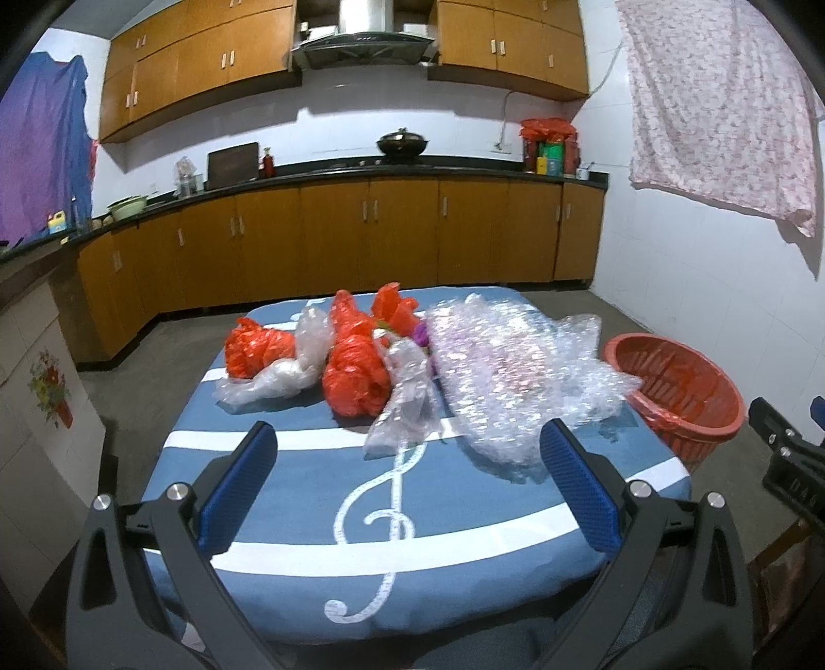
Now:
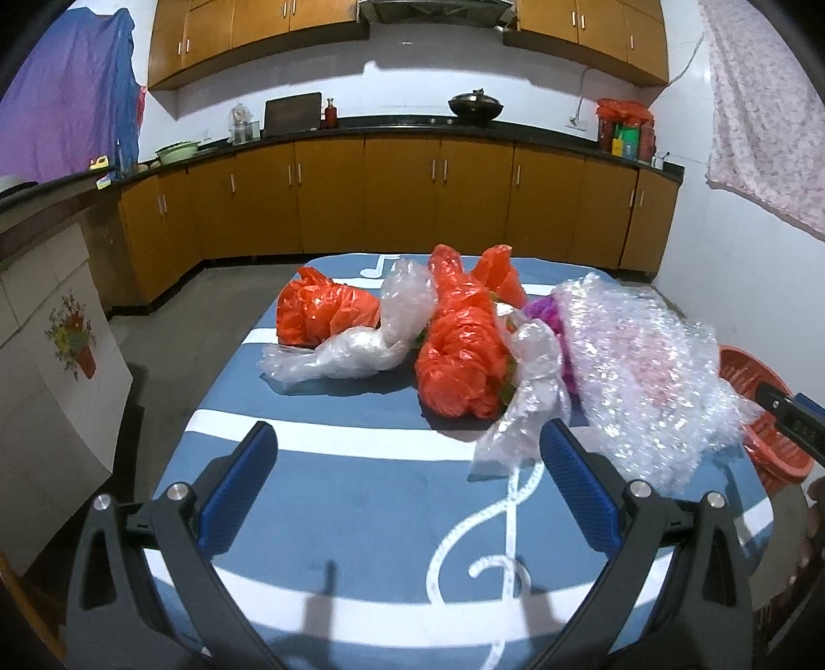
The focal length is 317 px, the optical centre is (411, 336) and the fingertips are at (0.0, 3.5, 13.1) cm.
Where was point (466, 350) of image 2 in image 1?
[351, 365]
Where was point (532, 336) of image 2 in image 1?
[400, 349]
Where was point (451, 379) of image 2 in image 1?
[342, 387]
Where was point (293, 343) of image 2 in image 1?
[238, 376]
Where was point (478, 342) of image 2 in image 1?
[357, 359]
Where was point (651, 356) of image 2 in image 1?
[509, 352]
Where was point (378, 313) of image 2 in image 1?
[295, 347]
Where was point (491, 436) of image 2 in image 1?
[374, 425]
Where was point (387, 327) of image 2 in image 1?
[301, 356]
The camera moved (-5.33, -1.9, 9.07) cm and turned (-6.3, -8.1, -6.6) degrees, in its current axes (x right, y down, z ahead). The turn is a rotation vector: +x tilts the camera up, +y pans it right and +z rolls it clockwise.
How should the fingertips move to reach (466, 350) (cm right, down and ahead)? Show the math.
In image 1: (351, 365)
Lens distortion: small
Without the rotation = (351, 365) rotated by (6.3, 8.1, 6.6) degrees = (396, 325)
Parallax in x = 396 - 466 = -70 px
Pixels from centre = 396 - 411 = -15 px
Depth = (focal length · move right - pixels from centre · move ahead) / parallax = (317 · (-5.33) - (-15) · 9.07) / (-70) = (-1689.61 - (-136.05)) / (-70) = -1553.56 / (-70) = 22.2 cm
Right of the camera = (x - centre x) · depth / focal length = (466 - 411) · 22.2 / 317 = 3.9 cm
Down from the camera = (y - centre y) · depth / focal length = (350 - 336) · 22.2 / 317 = 1.0 cm
From the fingertips = (right, down, depth) - fingertips = (3.9, 1.0, 22.2) - (0.0, 3.5, 13.1) = (3.9, -2.5, 9.1) cm
Between the fingers? no
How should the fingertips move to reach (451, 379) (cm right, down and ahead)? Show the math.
In image 1: (342, 387)
Lens distortion: small
Without the rotation = (342, 387) rotated by (6.3, 8.1, 6.6) degrees = (385, 346)
Parallax in x = 385 - 451 = -66 px
Pixels from centre = 385 - 411 = -26 px
Depth = (focal length · move right - pixels from centre · move ahead) / parallax = (317 · (-5.33) - (-26) · 9.07) / (-66) = (-1689.61 - (-235.82)) / (-66) = -1453.79 / (-66) = 22.0 cm
Right of the camera = (x - centre x) · depth / focal length = (451 - 411) · 22.0 / 317 = 2.8 cm
Down from the camera = (y - centre y) · depth / focal length = (379 - 336) · 22.0 / 317 = 3.0 cm
From the fingertips = (right, down, depth) - fingertips = (2.8, 3.0, 22.0) - (0.0, 3.5, 13.1) = (2.8, -0.5, 8.9) cm
Between the fingers? no
